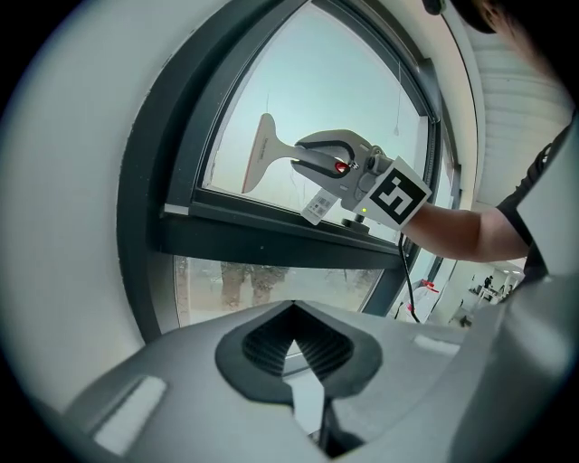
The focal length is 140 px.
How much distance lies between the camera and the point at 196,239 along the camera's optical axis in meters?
0.179

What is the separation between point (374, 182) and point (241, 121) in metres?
0.255

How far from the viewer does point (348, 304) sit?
0.628 metres

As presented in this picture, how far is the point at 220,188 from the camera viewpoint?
0.209 metres

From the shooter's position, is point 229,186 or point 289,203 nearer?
point 229,186

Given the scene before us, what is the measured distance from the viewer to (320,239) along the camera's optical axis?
26.5 centimetres

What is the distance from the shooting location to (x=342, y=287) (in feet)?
1.780

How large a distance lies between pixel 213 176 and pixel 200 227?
0.105 m

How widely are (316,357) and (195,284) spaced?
1.103 feet

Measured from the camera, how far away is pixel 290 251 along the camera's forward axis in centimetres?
25.6

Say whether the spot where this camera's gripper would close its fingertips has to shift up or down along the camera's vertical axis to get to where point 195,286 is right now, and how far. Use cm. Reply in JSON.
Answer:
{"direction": "down", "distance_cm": 8.3}

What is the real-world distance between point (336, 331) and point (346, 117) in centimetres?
44.7

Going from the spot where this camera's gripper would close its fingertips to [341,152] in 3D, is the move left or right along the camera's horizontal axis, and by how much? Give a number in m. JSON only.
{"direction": "right", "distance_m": 0.070}

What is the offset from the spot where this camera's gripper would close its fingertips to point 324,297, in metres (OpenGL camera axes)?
(0.125, -0.212, -0.401)

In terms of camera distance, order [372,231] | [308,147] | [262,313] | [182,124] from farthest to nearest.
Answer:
[372,231] > [308,147] > [182,124] > [262,313]

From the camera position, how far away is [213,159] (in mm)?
200

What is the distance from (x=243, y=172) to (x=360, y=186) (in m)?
0.207

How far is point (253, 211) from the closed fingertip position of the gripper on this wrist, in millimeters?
149

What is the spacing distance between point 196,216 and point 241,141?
6.47 inches

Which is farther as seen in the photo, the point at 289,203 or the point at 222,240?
the point at 289,203

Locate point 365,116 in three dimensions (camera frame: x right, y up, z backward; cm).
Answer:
(22.9, 35.8, -31.2)

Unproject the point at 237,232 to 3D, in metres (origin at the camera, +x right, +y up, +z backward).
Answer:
(-0.083, -0.001, -0.202)

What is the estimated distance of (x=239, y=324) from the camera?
0.068 metres

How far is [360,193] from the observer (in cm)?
17.9

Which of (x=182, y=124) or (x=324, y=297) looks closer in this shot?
(x=182, y=124)

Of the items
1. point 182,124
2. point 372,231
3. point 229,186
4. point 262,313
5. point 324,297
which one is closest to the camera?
point 262,313

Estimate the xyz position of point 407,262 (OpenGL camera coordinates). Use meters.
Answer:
(0.573, -0.150, -0.546)
